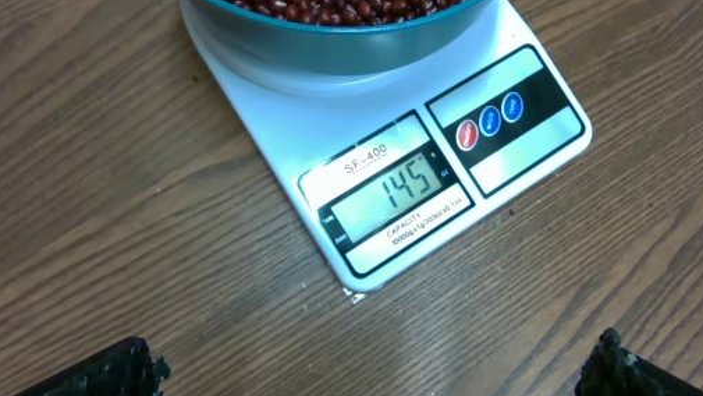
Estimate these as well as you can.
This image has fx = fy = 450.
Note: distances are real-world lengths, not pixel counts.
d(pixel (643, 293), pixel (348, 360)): 15.5 centimeters
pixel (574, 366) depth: 21.4 centimeters
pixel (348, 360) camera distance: 21.5 centimeters
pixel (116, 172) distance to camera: 23.6 centimeters
